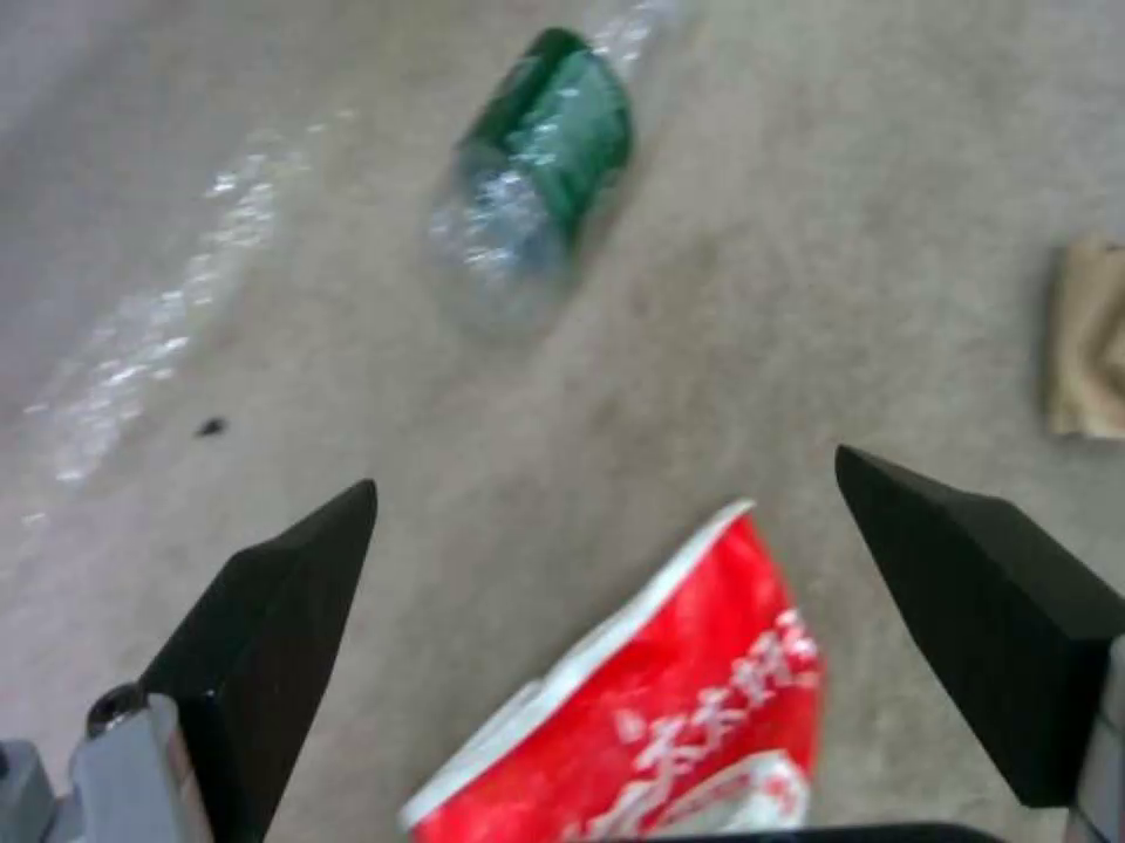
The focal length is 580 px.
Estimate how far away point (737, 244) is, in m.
0.281
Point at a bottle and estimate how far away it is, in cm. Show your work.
Location: (580, 103)
Endpoints: (483, 110), (618, 182)
Size in the image = √((618 - 483)² + (182 - 110)²) = 153 px
True size ≈ 6.2 cm
Distance = focal length · true size / size in the image = 580 · 6.2 / 153 = 23.5 cm
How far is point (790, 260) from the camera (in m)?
0.280
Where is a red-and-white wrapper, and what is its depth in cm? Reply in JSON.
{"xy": [674, 724], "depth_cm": 22.4}
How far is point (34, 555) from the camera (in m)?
0.248
